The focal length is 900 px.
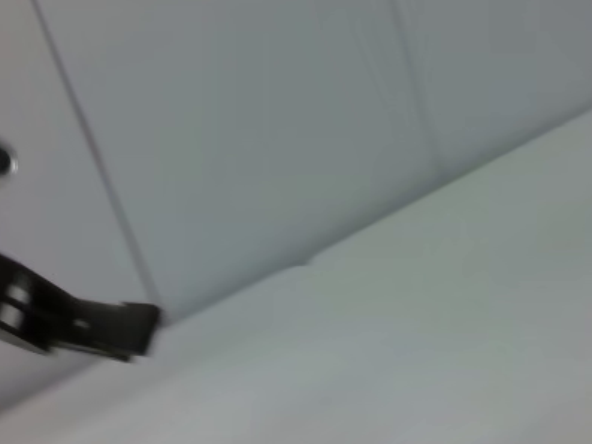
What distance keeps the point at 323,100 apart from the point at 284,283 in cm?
21.5

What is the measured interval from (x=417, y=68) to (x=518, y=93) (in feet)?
0.50

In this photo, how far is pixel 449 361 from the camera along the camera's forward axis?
0.65 m

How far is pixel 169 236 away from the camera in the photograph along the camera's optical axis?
93.2 cm

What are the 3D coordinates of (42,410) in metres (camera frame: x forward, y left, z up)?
(0.824, 0.227, -0.169)

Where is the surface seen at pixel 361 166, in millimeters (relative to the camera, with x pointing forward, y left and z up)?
(1034, -75, 63)

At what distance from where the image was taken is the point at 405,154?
1062 mm

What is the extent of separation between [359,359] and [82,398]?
270 millimetres

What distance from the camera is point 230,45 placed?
944 millimetres

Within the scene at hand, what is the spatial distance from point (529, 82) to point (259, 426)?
661 mm

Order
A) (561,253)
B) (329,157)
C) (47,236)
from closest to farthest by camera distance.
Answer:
(561,253), (47,236), (329,157)

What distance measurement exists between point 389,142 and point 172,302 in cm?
31.4

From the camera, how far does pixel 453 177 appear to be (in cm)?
109.7

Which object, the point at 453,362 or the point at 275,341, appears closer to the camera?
the point at 453,362

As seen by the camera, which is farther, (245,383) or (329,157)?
(329,157)

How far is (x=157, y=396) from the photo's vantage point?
764 millimetres

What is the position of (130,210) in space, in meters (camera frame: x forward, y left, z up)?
(0.911, 0.166, 0.012)

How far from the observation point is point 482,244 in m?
0.84

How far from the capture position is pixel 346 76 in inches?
39.88

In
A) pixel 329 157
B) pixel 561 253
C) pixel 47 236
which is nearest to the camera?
pixel 561 253

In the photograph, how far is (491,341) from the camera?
653 mm

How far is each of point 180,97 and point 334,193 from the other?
0.690ft

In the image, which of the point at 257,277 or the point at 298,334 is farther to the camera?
the point at 257,277
